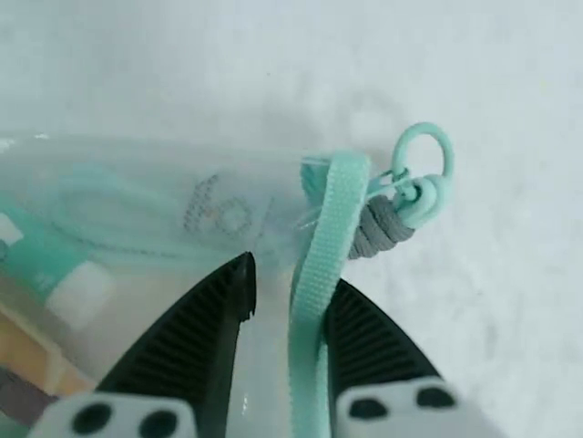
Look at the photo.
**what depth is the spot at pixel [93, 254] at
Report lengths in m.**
About 0.15 metres

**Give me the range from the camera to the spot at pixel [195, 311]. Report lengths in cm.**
About 10 centimetres

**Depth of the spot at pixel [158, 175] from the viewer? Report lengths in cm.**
About 15 centimetres

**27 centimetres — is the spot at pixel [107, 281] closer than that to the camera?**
Yes

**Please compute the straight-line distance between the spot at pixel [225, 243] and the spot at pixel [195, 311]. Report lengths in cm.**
About 6 centimetres

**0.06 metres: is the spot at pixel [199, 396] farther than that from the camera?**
Yes

